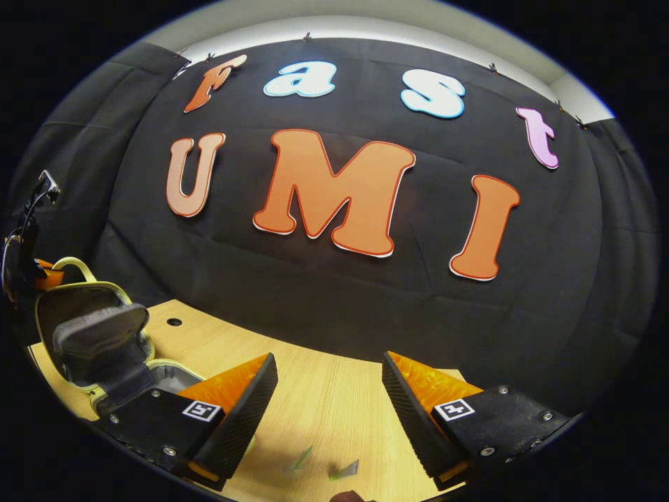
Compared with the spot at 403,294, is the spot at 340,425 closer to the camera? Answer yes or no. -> Yes
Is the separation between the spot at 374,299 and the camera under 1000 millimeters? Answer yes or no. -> Yes
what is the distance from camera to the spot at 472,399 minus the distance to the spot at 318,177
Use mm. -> -467 millimeters
